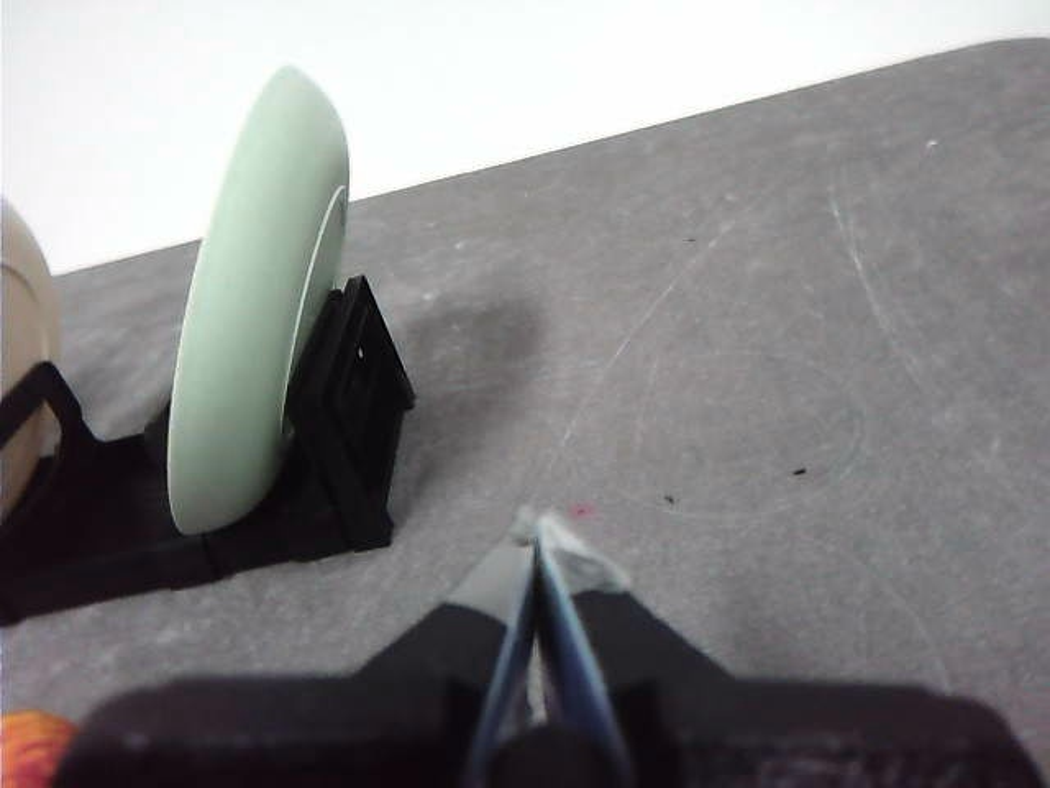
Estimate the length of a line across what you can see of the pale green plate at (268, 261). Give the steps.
True size ≈ 17.5 cm
Opposite edges: (188, 532), (319, 91)
Apparent size = √((319 − 188)² + (532 − 91)²) = 460 px
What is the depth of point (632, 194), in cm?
58.1
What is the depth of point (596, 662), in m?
0.082
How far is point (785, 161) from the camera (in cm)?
55.7
